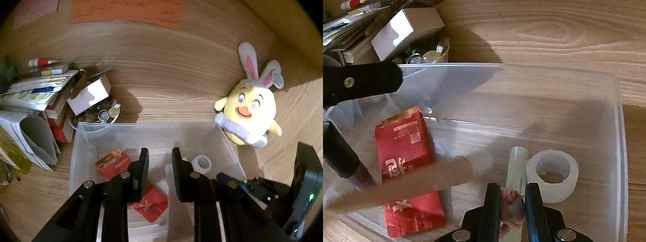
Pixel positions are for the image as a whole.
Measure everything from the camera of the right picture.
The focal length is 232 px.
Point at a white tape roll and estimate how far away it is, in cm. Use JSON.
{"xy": [553, 172], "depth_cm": 18.1}
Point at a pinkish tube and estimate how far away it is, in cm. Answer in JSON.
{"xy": [409, 185], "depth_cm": 18.9}
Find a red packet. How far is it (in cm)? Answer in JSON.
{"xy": [405, 155], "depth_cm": 20.7}
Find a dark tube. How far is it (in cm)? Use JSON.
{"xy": [333, 153], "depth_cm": 14.0}
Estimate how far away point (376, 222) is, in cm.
17.9
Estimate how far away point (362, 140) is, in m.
0.225
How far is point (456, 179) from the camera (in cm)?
20.1
